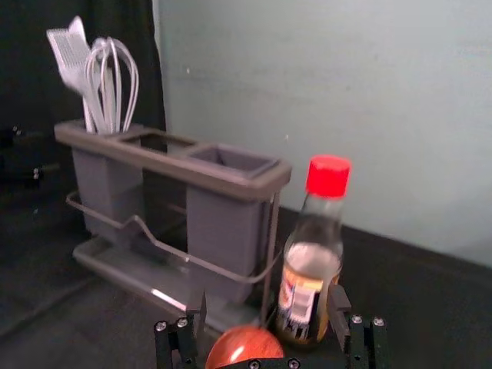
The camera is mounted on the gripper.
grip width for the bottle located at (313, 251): 4.6cm.
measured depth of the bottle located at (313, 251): 23.1cm.
